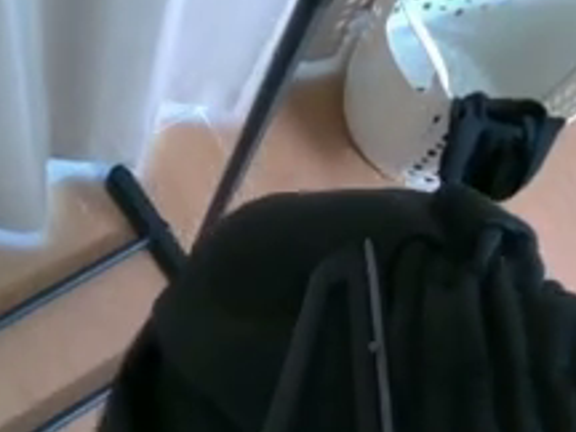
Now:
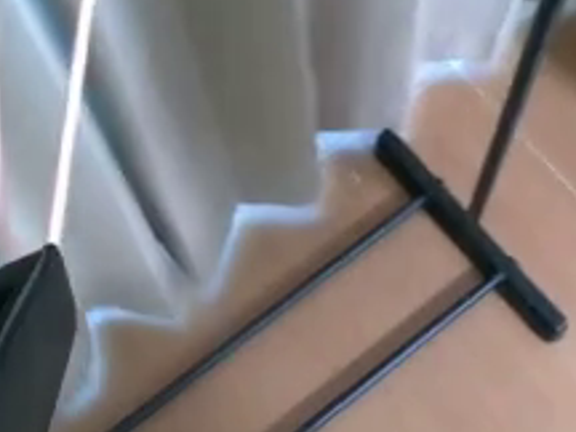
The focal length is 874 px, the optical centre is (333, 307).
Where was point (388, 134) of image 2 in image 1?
[120, 170]
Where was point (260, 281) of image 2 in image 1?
out of view
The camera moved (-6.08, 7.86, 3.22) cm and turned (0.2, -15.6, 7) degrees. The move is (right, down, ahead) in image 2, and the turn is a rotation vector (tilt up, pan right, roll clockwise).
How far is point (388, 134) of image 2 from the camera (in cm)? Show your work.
Match in image 1: (120, 170)
Lens distortion: small
Without the rotation = (120, 170) rotated by (-0.2, 15.6, -7) degrees = (347, 189)
Shift in y = 189 - 134 = 55 px
Pixels from centre = 189 - 307 = -118 px
Depth = (focal length * move down - pixels from centre * move ahead) / shift = (874 * 7.86 - (-118) * 3.22) / 55 = (6869.64 - (-379.96)) / 55 = 7249.6 / 55 = 131.8 cm
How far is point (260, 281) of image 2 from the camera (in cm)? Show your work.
Match in image 1: out of view, so can't triangulate
Depth ~ 129.7 cm
